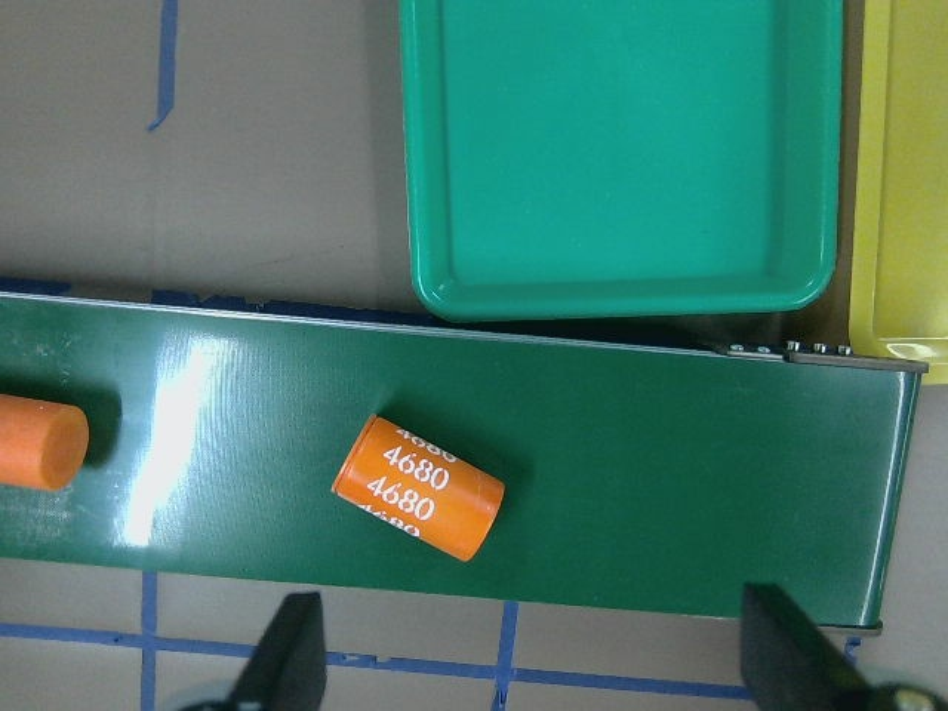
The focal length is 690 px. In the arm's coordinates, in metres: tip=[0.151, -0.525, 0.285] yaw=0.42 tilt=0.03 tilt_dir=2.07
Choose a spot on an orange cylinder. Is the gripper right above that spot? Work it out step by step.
Orange cylinder: pixel (400, 477)
Where the gripper would land: (501, 427)
Offset right in the picture ≈ -0.054 m
Offset up in the picture ≈ -0.022 m
Picture right, in the arm's axes = (cos(yaw), sin(yaw)) = (cos(0.42), sin(0.42)) = (0.913, 0.408)
Picture up, in the arm's axes = (-sin(yaw), cos(yaw)) = (-0.408, 0.913)
Move = offset right · picture right + offset up · picture up = -0.054 · (0.913, 0.408) + (-0.022) · (-0.408, 0.913) = (-0.040, -0.042) m
Target = tip + move = (0.151, -0.525) + (-0.040, -0.042) = (0.111, -0.567) m
Length of the move = √((-0.040)² + (-0.042)²) = 0.058 m
Lined up (within 0.02 m)? 0.058 ≥ 0.02, so no
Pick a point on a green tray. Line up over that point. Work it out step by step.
Green tray: pixel (619, 156)
Where the gripper would land: (501, 427)
Offset right in the picture ≈ 0.077 m
Offset up in the picture ≈ 0.156 m
Picture right, in the arm's axes = (cos(yaw), sin(yaw)) = (cos(0.42), sin(0.42)) = (0.913, 0.408)
Picture up, in the arm's axes = (-sin(yaw), cos(yaw)) = (-0.408, 0.913)
Move = offset right · picture right + offset up · picture up = 0.077 · (0.913, 0.408) + 0.156 · (-0.408, 0.913) = (0.007, 0.174) m
Target = tip + move = (0.151, -0.525) + (0.007, 0.174) = (0.158, -0.351) m
Length of the move = √(0.007² + 0.174²) = 0.174 m
Lined up before the move (within 0.02 m)? 0.174 ≥ 0.02, so no
